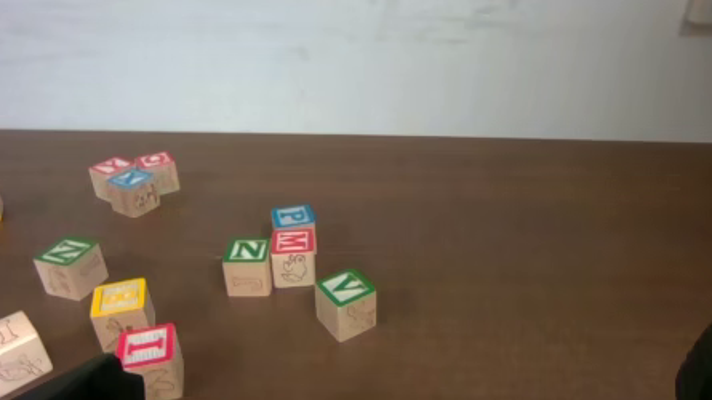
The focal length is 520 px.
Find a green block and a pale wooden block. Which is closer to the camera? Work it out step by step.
Green block: pixel (346, 287), depth ≈ 33.9 cm
Pale wooden block: pixel (5, 343), depth ≈ 29.1 cm
Depths: 29.1 < 33.9
Closer to the camera: pale wooden block
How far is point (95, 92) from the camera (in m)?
0.606
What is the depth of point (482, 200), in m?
0.499
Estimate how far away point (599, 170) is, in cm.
56.2
